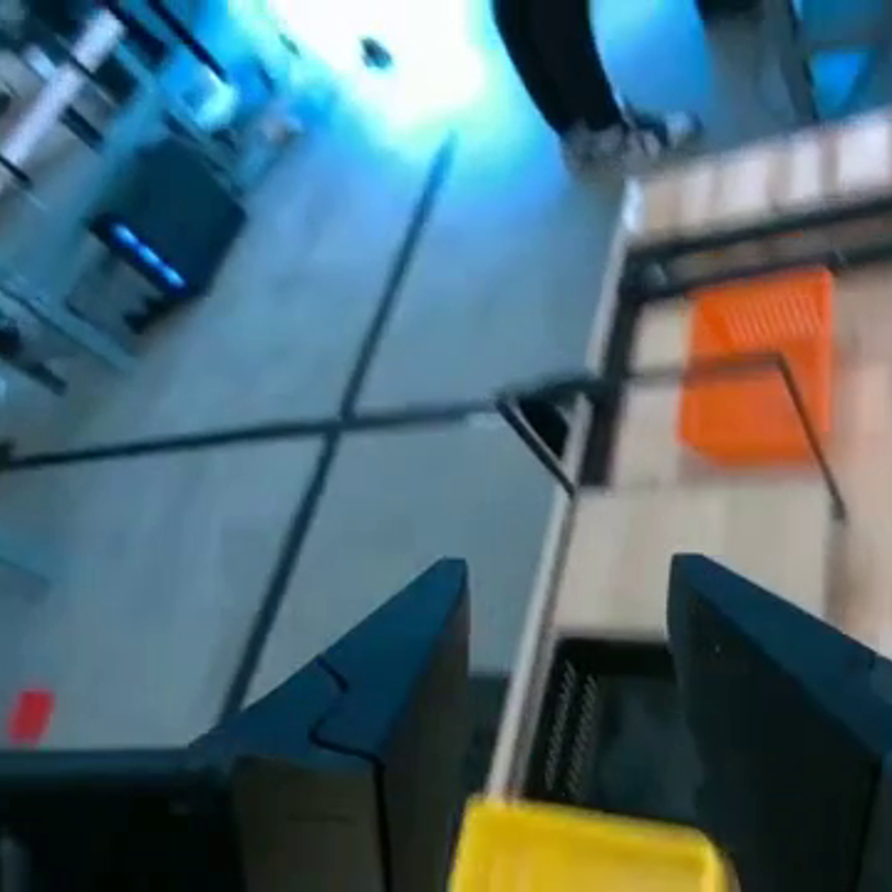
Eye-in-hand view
Prompt: Horizontal and vertical move so the jaws point at the yellow basket at pixel column 588, row 851? (Unit: mm)
Response: right: 47 millimeters, down: 339 millimeters

Prompt: How far does the TCP still need to travel forward to reach the level of the yellow basket at pixel column 588, row 851? (Unit: mm)
Response: 280 millimeters

